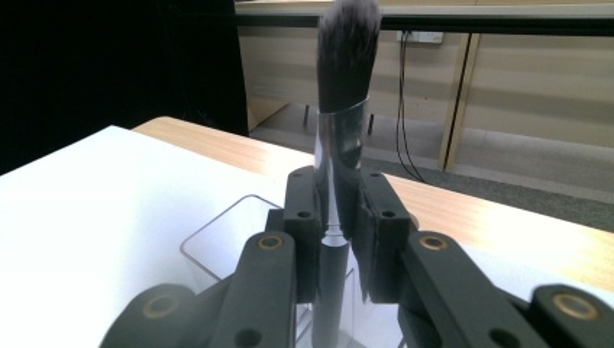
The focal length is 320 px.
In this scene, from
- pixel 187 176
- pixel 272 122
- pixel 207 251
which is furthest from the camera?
pixel 272 122

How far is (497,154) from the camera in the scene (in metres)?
1.565

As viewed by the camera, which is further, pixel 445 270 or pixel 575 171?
pixel 575 171

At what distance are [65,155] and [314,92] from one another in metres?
1.233

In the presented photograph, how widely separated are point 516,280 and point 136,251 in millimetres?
353

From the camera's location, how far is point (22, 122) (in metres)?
0.872

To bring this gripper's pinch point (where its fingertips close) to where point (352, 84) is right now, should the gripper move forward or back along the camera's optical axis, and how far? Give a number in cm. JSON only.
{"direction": "back", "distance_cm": 3.7}

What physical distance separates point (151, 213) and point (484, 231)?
0.372 metres

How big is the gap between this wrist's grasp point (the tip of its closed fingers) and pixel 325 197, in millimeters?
23

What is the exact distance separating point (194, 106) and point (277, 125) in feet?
2.607

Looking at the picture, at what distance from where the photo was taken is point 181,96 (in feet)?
4.179

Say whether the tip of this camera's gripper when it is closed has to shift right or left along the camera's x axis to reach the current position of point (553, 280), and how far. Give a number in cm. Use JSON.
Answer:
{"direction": "right", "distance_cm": 19.3}

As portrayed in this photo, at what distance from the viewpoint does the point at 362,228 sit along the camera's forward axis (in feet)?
0.273

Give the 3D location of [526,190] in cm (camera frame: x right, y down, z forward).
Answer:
(96.4, 7.7, 136.8)

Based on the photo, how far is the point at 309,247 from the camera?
0.257 ft

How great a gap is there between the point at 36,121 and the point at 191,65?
0.540 meters

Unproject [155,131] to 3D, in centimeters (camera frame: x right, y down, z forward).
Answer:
(-29.3, -8.1, 61.0)

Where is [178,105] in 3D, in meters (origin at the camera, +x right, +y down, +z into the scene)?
(-0.524, -0.279, 1.290)

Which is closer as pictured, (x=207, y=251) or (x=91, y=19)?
(x=207, y=251)

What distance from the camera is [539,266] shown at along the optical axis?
0.293 m

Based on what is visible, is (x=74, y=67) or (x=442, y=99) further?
(x=442, y=99)

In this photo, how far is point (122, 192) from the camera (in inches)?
16.09

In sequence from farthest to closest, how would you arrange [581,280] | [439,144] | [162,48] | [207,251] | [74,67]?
[439,144]
[162,48]
[74,67]
[581,280]
[207,251]

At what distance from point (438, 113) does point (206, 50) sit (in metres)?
0.993

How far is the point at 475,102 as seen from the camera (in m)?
1.252

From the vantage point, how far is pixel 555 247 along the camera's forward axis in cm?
30.9

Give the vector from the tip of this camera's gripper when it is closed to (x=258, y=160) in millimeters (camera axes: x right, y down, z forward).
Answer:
(-83, -26, 376)
